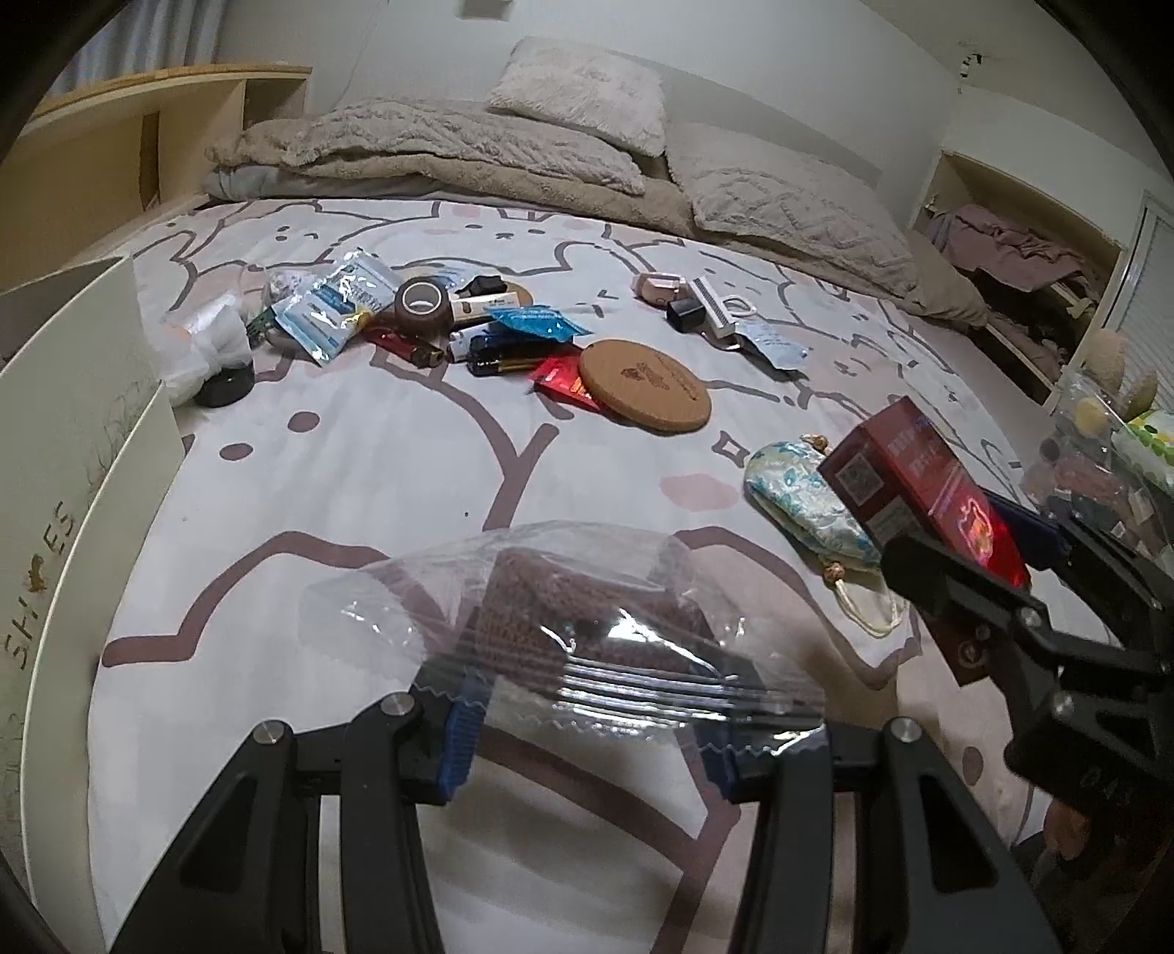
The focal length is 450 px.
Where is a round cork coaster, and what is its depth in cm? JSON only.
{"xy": [650, 389], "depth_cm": 28.6}
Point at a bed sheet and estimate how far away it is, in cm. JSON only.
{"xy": [569, 846], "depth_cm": 11.3}
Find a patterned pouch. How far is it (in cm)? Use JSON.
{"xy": [784, 481], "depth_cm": 23.2}
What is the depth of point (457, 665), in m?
0.067
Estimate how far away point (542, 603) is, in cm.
7.8
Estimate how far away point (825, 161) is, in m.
0.856
